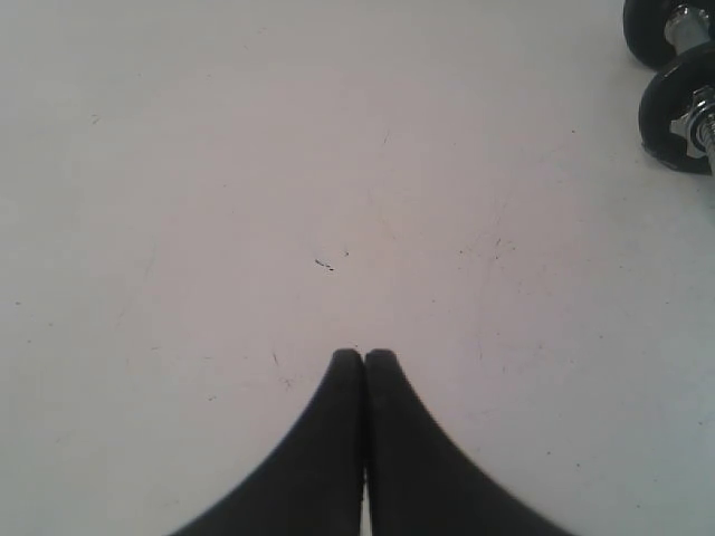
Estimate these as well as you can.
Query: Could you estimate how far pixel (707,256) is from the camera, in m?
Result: 0.326
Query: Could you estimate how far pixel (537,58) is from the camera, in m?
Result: 0.529
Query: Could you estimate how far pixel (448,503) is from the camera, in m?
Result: 0.071
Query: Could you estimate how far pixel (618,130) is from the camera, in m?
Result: 0.435
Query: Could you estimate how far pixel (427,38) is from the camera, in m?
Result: 0.550
